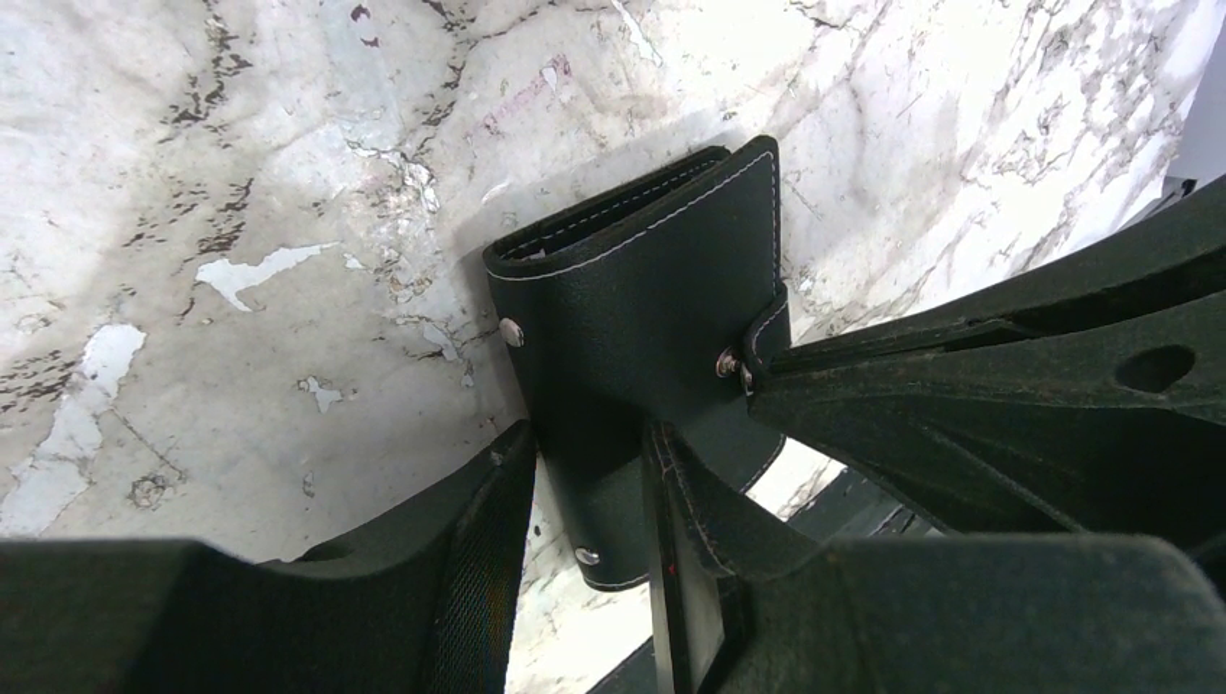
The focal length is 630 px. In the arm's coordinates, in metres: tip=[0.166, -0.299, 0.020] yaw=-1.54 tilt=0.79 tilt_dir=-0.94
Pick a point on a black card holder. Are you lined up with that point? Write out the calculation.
Black card holder: pixel (636, 288)
Going straight down, the gripper lands at: (588, 433)
Offset right in the picture ≈ 0.007 m
Offset up in the picture ≈ 0.038 m
Picture right, in the arm's axes = (cos(yaw), sin(yaw)) = (cos(-1.54), sin(-1.54)) = (0.031, -1.000)
Picture up, in the arm's axes = (-sin(yaw), cos(yaw)) = (1.000, 0.031)
Move = offset right × picture right + offset up × picture up = 0.007 × (0.031, -1.000) + 0.038 × (1.000, 0.031) = (0.038, -0.006) m
Goal = tip + move = (0.166, -0.299) + (0.038, -0.006) = (0.204, -0.305) m
Length of the move = √(0.038² + (-0.006)²) = 0.038 m
Lined up (within 0.02 m)? 0.038 ≥ 0.02, so no
